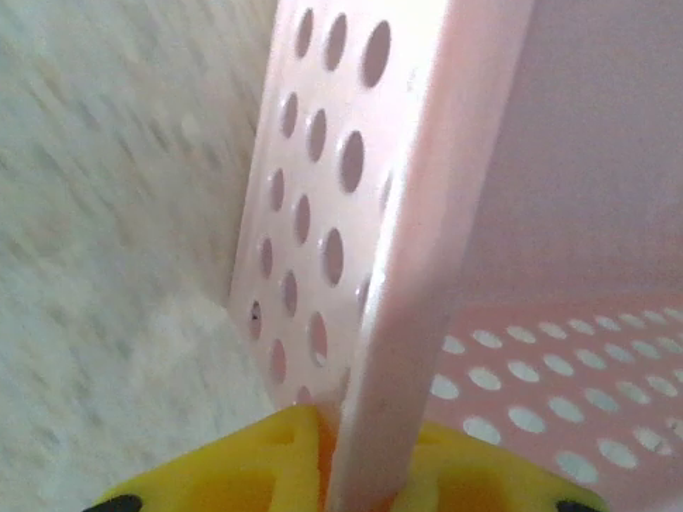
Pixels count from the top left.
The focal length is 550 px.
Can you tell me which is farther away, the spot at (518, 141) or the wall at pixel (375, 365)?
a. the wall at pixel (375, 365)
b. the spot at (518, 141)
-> b. the spot at (518, 141)
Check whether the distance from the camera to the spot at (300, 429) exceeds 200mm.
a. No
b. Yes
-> a. No
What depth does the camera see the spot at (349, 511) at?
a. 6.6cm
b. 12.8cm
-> a. 6.6cm
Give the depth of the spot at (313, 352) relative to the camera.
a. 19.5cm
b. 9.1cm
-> b. 9.1cm
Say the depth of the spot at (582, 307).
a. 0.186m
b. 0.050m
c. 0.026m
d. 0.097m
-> a. 0.186m
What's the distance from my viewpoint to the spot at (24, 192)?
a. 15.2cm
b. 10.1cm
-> b. 10.1cm
